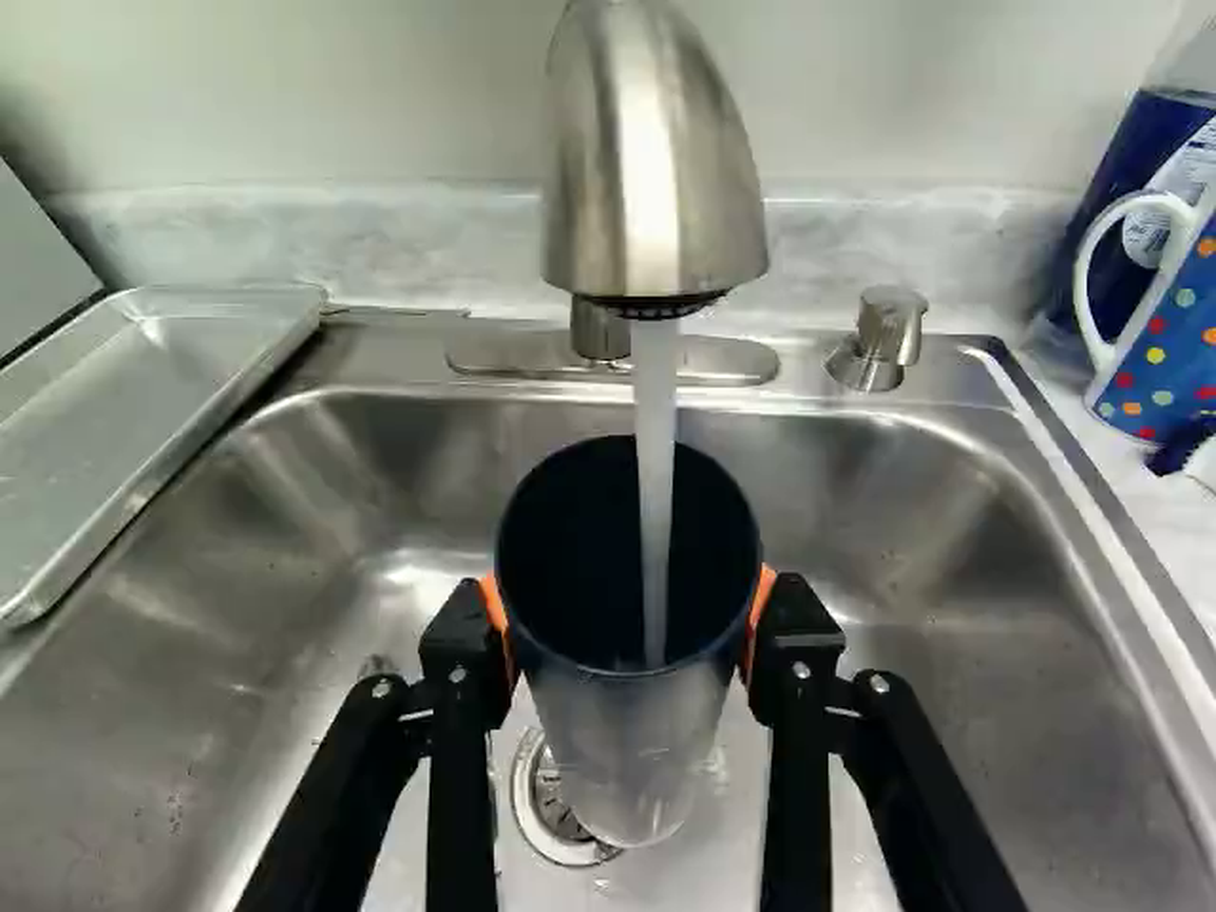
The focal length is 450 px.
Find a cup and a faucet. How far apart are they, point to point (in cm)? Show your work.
Cup: pixel (584, 483), depth ≈ 15.2 cm
Faucet: pixel (652, 190), depth ≈ 9.0 cm
Offset in the image plane ≈ 6.3 cm
Depth offset = 15.2 − 9.0 = 6.2 cm
Distance = √(offset in the image plane² + depth offset²) = √(6.3² + 6.2²) = 8.8 cm
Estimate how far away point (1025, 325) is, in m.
0.363
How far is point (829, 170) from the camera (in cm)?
34.1
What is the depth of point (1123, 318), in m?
0.270
